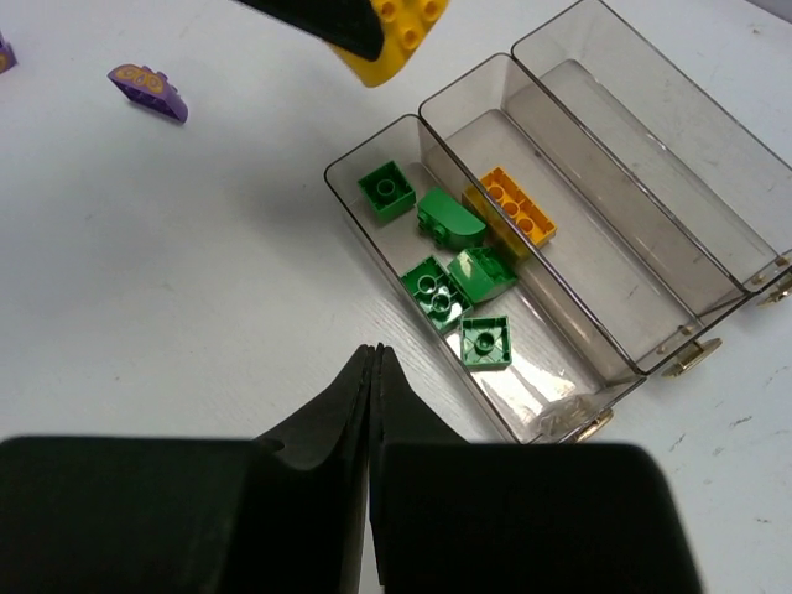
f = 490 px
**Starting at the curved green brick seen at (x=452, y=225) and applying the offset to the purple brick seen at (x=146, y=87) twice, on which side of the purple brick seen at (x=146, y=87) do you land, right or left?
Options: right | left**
left

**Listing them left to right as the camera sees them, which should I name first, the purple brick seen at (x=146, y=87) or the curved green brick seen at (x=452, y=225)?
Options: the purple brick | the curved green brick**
the purple brick

